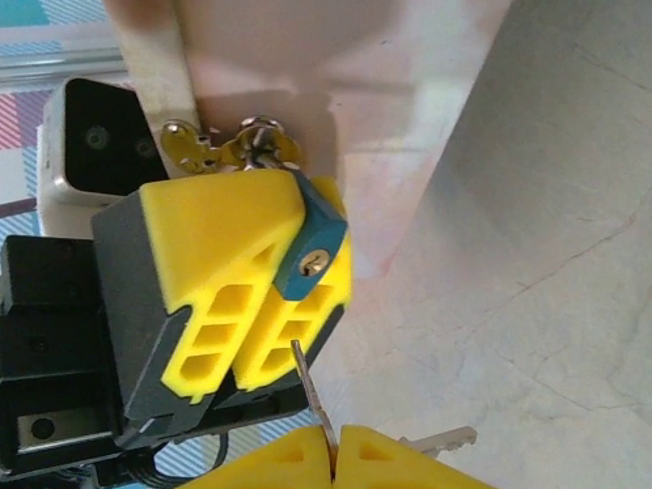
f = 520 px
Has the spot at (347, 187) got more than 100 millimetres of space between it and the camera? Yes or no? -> yes
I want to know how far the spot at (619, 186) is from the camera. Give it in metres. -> 0.158 metres
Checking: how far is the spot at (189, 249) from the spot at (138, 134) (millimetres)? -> 98 millimetres
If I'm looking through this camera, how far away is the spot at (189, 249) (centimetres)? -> 11.3 centimetres
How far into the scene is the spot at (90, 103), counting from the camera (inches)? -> 7.2 inches
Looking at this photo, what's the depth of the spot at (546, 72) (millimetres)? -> 180 millimetres
